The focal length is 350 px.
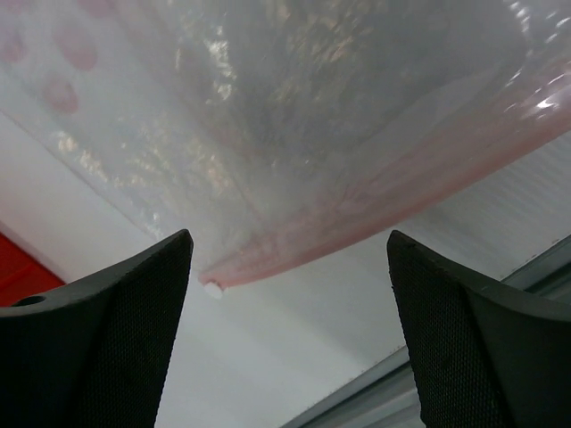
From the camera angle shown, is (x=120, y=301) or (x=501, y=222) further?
(x=501, y=222)

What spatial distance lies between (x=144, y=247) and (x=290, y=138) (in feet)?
0.586

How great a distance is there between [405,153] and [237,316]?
0.636 feet

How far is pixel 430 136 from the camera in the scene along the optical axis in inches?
6.55

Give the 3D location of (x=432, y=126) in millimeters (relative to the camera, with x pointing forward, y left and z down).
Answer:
(164, -68, -37)

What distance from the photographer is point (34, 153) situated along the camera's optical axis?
300 millimetres

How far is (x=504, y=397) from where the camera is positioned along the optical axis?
6.7 cm

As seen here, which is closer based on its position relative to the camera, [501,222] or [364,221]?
[501,222]

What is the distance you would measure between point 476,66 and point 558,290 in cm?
11.7

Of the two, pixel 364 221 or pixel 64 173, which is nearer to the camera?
pixel 364 221

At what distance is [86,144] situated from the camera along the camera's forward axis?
266 millimetres

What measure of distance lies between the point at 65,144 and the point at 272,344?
236mm

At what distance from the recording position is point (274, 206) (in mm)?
221

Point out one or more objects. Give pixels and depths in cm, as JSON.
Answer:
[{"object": "zipper", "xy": [213, 290], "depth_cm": 28.5}]

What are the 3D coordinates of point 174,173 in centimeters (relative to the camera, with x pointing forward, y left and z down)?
(24.2, 8.0, -2.2)

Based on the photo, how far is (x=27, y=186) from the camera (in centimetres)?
32.8

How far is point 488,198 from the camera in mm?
169

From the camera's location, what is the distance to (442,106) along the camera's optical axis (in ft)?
0.520
